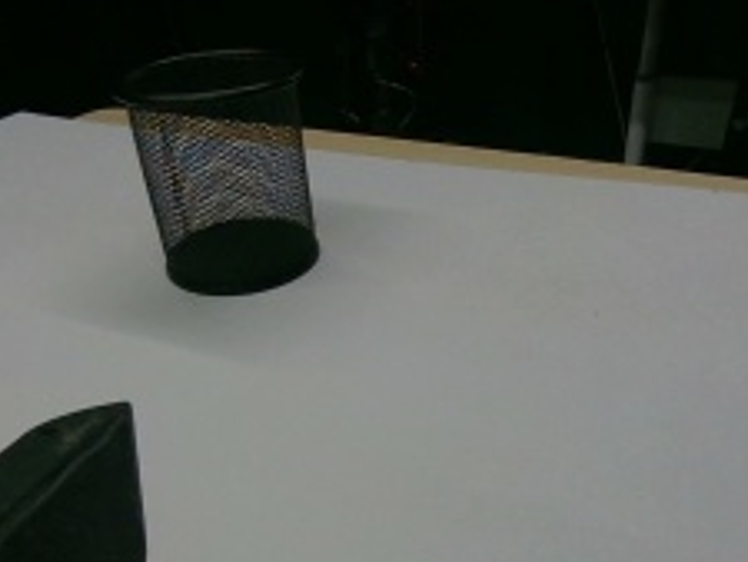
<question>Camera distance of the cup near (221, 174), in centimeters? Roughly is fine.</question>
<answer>33 centimeters.</answer>
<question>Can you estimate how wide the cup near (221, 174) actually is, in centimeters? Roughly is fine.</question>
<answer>8 centimeters.</answer>
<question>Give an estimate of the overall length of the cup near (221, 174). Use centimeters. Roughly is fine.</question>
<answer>13 centimeters.</answer>
